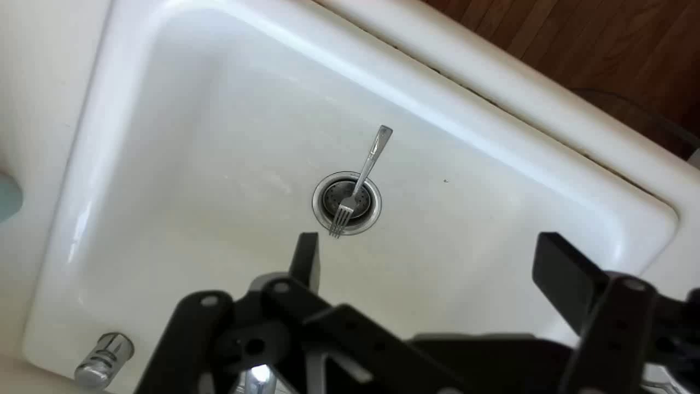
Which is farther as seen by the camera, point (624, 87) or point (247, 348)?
point (624, 87)

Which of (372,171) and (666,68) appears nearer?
(372,171)

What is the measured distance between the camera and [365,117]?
61.0 centimetres

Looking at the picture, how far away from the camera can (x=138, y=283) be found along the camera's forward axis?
19.84 inches

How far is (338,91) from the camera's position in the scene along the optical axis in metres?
0.590

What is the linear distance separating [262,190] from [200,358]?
0.576m

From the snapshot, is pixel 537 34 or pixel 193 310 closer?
pixel 193 310

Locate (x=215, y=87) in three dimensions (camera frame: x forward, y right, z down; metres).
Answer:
(0.575, -0.197, -0.161)

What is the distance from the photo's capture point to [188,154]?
61.3 cm

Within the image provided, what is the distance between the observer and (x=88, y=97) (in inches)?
15.97

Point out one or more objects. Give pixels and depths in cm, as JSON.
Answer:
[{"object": "reddish-brown wood-plank floor", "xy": [607, 49], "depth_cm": 143.8}]

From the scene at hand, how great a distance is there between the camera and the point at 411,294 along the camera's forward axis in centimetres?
73.0

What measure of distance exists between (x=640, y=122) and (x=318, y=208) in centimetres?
146.6

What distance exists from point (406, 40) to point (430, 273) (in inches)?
17.48

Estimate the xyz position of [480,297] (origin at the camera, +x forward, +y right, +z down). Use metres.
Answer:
(0.706, 0.224, 0.172)

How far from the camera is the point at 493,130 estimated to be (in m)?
0.427

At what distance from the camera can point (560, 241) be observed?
0.144 metres

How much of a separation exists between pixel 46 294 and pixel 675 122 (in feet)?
6.374
